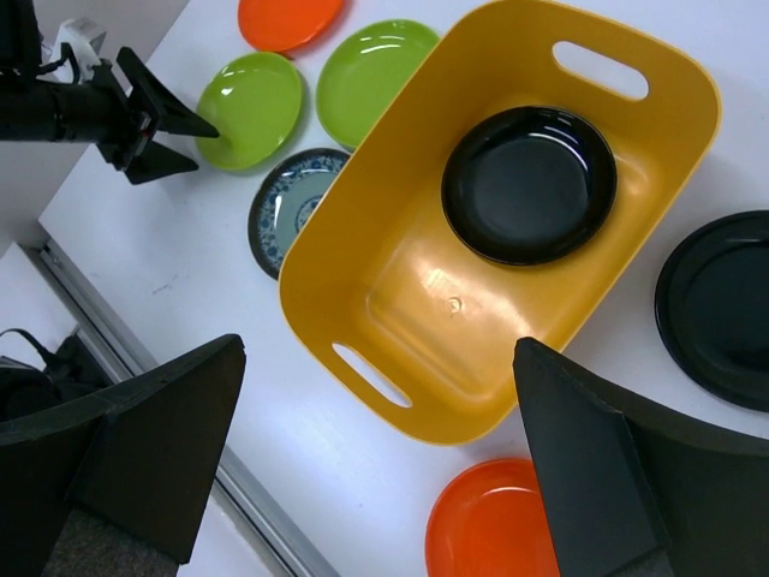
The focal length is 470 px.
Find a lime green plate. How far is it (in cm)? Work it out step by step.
Position in the image: (252, 101)
Endpoints: (205, 159), (290, 62)
Size in pixels = √((290 - 205)² + (159 - 62)²) = 129 px
Actual size ≈ 15.1 cm
Depth = focal length · actual size / size in pixels = 470 · 15.1 / 129 = 55.0 cm
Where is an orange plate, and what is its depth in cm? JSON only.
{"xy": [273, 24], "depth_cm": 57.4}
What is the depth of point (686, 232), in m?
0.38
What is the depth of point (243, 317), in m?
0.51
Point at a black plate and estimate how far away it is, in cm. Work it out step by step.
Position in the image: (530, 179)
Endpoints: (442, 185), (615, 185)
Size in pixels = 615 - 442 = 173 px
Actual size ≈ 14.7 cm
Depth = focal length · actual size / size in pixels = 470 · 14.7 / 173 = 39.9 cm
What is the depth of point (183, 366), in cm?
11.2
